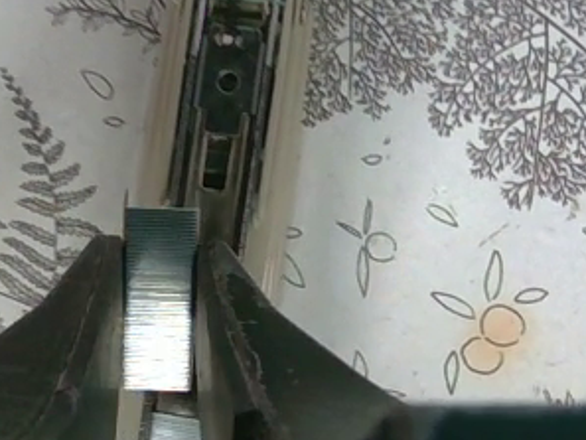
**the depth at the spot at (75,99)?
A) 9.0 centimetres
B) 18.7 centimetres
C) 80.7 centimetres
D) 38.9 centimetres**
B)

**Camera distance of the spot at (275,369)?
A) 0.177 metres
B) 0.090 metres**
B)

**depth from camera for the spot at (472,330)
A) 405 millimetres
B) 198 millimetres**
B)

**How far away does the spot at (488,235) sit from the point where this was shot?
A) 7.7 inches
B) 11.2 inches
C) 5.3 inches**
A)

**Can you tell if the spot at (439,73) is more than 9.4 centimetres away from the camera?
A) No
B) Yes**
B)

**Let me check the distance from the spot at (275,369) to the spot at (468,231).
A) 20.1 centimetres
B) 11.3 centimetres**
B)

